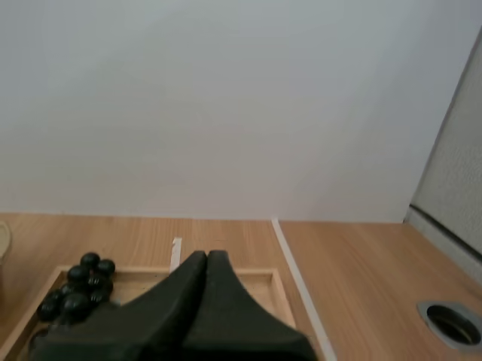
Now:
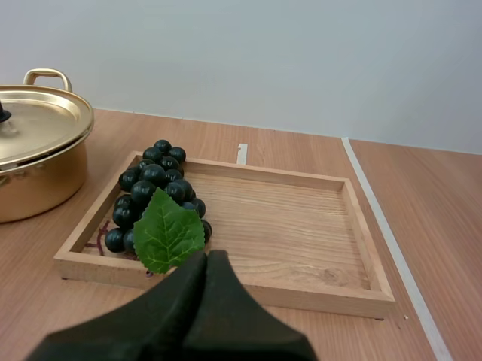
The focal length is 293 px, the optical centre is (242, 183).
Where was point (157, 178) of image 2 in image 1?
[78, 308]
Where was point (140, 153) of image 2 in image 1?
[66, 269]
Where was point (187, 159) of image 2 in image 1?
[118, 269]
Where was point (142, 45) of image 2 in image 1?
[71, 152]
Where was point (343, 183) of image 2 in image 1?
[271, 274]
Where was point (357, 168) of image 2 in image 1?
[286, 251]
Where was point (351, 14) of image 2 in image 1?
[263, 120]
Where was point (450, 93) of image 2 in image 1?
[355, 176]
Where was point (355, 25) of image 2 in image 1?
[268, 128]
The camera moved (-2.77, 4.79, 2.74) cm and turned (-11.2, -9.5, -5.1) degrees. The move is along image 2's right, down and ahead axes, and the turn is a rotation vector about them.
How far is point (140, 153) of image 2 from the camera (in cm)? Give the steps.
Match in image 1: (66, 269)
Lens distortion: small
Without the rotation = (66, 269) rotated by (11.2, 9.5, 5.1) degrees = (127, 193)
Shift in y = 193 − 153 = 40 px
Pixels from centre = 193 − 183 = 10 px
Depth = (focal length × move down − pixels from centre × move ahead) ÷ shift = (293 × 4.79 − 10 × 2.74) ÷ 40 = (1403.47 − 27.4) ÷ 40 = 1376.07 ÷ 40 = 34.4 cm
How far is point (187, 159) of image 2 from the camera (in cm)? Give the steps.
Match in image 1: (118, 269)
Lens distortion: small
Without the rotation = (118, 269) rotated by (11.2, 9.5, 5.1) degrees = (171, 198)
Shift in y = 198 − 159 = 39 px
Pixels from centre = 198 − 183 = 15 px
Depth = (focal length × move down − pixels from centre × move ahead) ÷ shift = (293 × 4.79 − 15 × 2.74) ÷ 39 = (1403.47 − 41.1) ÷ 39 = 1362.37 ÷ 39 = 34.9 cm
